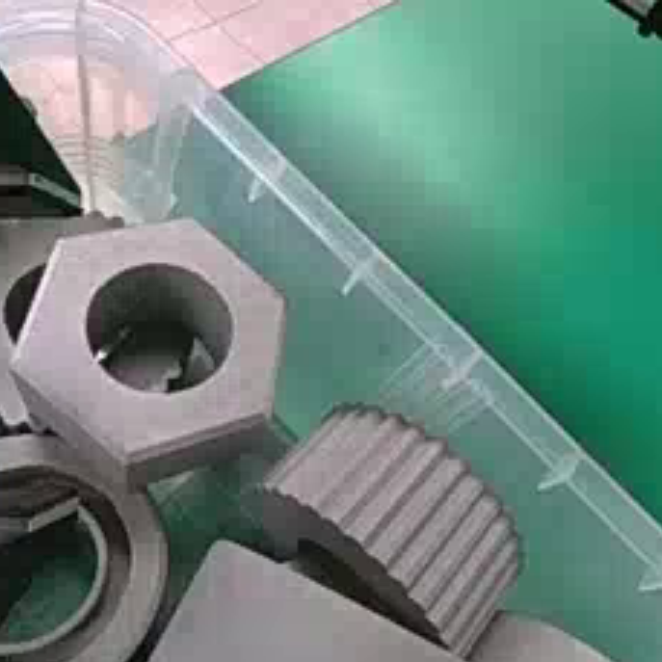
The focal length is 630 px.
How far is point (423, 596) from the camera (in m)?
0.20
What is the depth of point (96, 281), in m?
0.22
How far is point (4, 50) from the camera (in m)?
0.22
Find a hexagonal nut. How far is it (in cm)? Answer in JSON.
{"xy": [151, 281], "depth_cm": 24.0}
